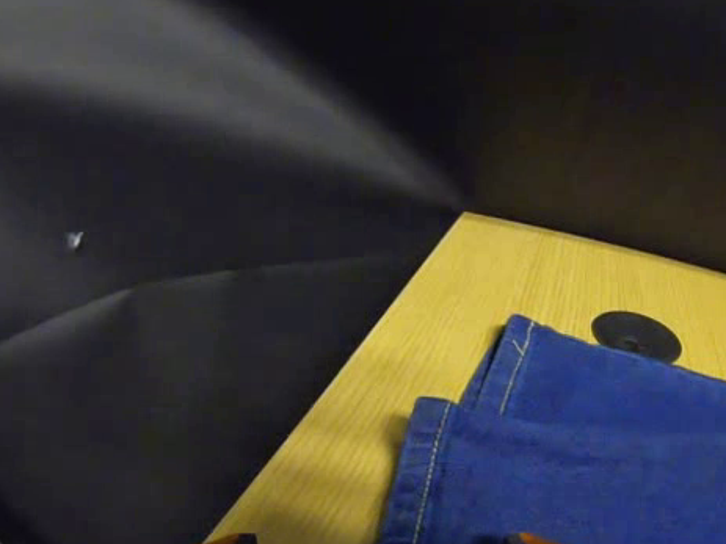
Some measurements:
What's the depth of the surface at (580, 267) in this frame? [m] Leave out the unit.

0.347

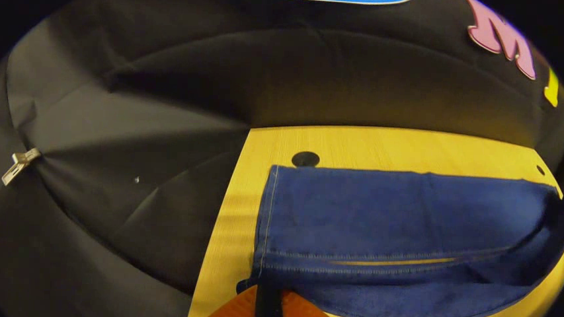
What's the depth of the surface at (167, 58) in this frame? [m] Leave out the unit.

0.303

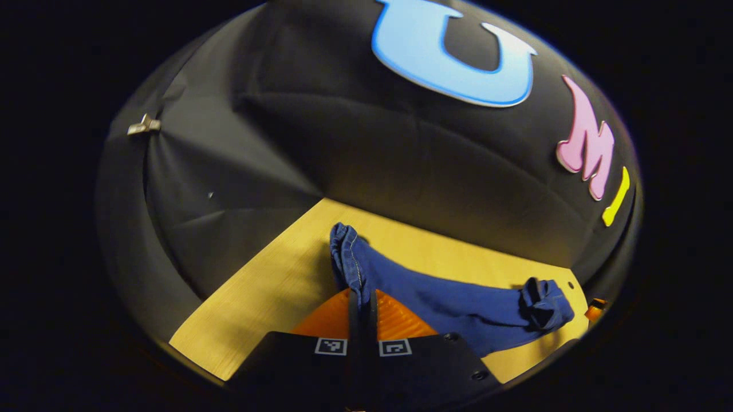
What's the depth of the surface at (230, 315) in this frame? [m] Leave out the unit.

0.132

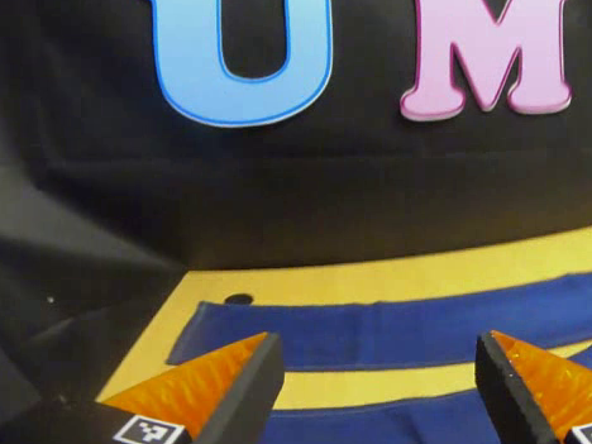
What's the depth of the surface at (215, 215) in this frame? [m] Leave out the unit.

0.696

